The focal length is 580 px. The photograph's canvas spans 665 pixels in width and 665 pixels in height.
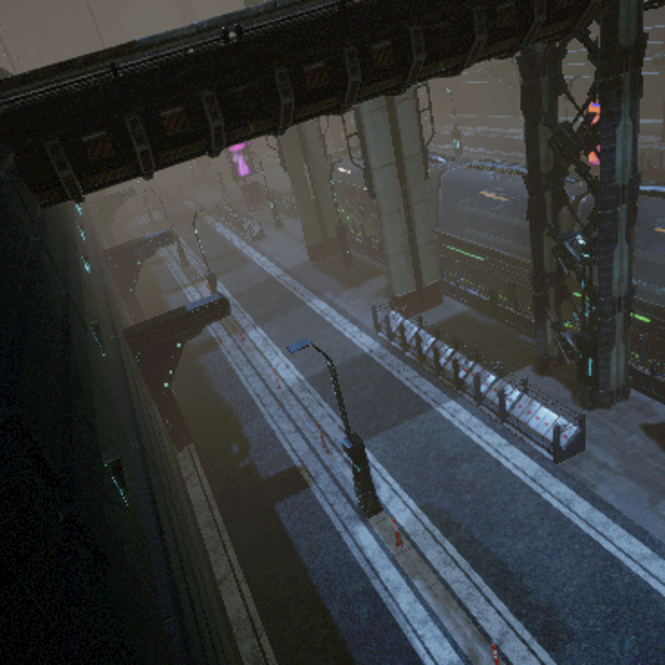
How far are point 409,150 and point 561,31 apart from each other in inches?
398

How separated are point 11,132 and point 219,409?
1499cm

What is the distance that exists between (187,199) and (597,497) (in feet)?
180

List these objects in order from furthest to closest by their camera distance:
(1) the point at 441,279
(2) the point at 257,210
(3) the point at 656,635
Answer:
(2) the point at 257,210 → (1) the point at 441,279 → (3) the point at 656,635

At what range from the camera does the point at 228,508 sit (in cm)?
1723

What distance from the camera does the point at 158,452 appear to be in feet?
42.7

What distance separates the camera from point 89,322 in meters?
12.2

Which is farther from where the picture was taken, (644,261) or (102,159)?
(644,261)

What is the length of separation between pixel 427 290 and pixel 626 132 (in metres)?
11.8

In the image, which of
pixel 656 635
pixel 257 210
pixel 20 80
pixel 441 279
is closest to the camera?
pixel 20 80

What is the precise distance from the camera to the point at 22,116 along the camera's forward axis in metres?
8.83

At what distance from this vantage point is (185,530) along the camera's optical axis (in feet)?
38.6

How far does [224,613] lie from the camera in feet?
45.2

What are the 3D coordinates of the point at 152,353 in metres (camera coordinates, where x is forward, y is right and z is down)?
(18.87, -6.05, 0.74)

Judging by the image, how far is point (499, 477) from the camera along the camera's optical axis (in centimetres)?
1606

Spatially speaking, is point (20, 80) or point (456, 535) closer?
point (20, 80)

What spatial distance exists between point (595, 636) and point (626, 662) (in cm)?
68

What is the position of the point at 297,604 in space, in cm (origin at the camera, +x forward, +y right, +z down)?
(1362, -91, 670)

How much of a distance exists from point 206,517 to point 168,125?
459 inches

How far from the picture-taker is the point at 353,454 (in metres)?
14.8

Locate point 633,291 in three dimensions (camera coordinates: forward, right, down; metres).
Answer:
(16.35, 8.02, -1.01)

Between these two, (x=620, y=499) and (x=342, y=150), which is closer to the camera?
(x=620, y=499)

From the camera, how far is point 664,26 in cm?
4194
